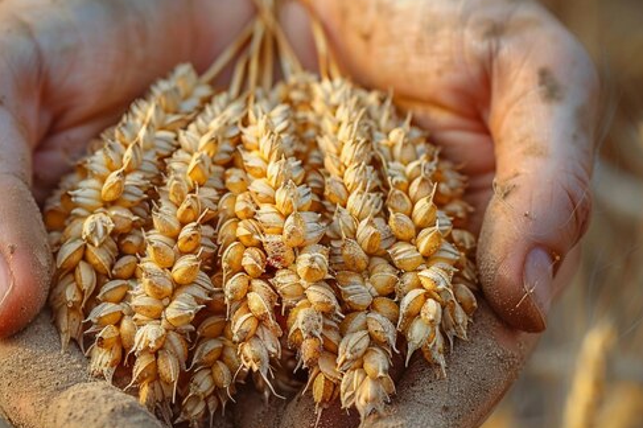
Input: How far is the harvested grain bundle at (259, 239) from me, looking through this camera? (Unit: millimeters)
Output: About 324 mm
